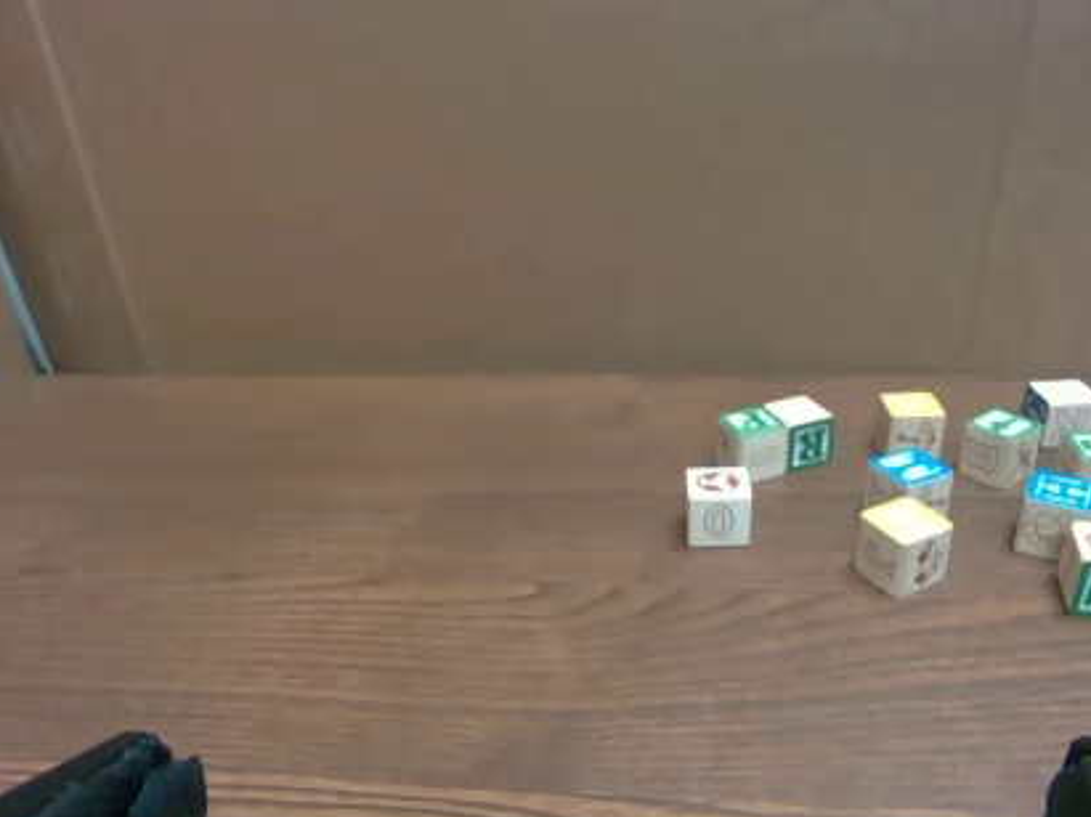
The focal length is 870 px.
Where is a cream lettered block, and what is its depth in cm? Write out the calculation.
Location: (901, 529)
Endpoints: (894, 592), (910, 501)
Span in the image = sqrt((910 - 894)^2 + (592 - 501)^2) = 92 px
Real span ≈ 4.3 cm
Distance = focal length * real span / span in the image = 870 * 4.3 / 92 = 40.7 cm
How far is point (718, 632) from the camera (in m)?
0.38
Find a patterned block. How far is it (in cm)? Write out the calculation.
Location: (1002, 436)
Endpoints: (965, 437), (1033, 460)
Span in the image = sqrt((1033 - 965)^2 + (460 - 437)^2) = 72 px
Real span ≈ 3.7 cm
Distance = focal length * real span / span in the image = 870 * 3.7 / 72 = 44.7 cm
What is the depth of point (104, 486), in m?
0.52
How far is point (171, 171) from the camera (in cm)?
63.5
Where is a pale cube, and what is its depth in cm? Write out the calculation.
Location: (718, 486)
Endpoints: (718, 468), (718, 545)
Span in the image = 545 - 468 = 77 px
Real span ≈ 3.8 cm
Distance = focal length * real span / span in the image = 870 * 3.8 / 77 = 42.9 cm
